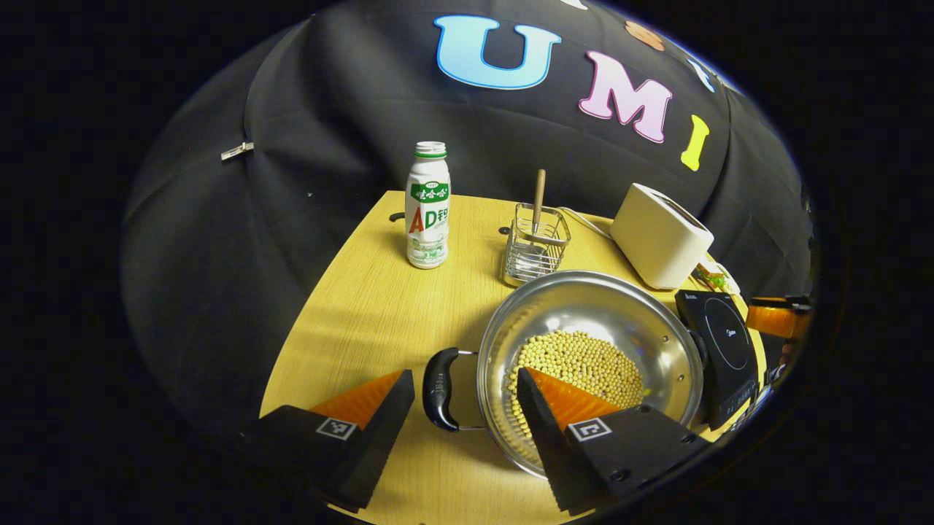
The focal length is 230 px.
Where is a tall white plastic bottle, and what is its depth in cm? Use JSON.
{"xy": [429, 177], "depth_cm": 25.1}
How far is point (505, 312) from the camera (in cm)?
20.3
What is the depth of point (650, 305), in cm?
22.6
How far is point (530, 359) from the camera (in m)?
0.235
